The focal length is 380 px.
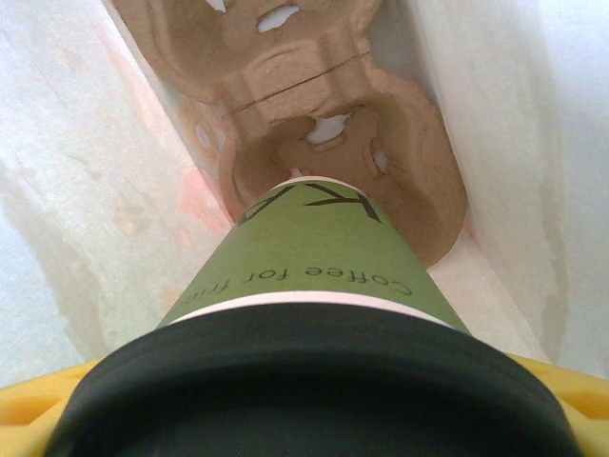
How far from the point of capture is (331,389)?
0.196 feet

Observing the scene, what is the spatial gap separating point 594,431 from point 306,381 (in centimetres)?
4.4

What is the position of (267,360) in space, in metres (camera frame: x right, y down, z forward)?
(-0.005, 0.022, 0.062)

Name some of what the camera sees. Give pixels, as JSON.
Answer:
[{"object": "black lid", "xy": [304, 396]}, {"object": "brown cardboard carrier", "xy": [334, 144]}, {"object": "takeout coffee", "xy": [304, 277]}]

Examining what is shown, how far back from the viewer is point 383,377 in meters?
0.06

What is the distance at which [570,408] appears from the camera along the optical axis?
0.206 ft

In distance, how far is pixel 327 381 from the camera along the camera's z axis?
0.06 metres

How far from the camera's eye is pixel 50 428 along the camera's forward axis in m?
0.06

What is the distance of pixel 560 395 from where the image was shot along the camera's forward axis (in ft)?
0.23

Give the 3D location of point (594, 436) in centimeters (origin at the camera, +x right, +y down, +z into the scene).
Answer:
(4.4, 3.1, 5.5)

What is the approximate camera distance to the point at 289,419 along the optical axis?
0.06 metres

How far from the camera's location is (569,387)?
7.0 centimetres
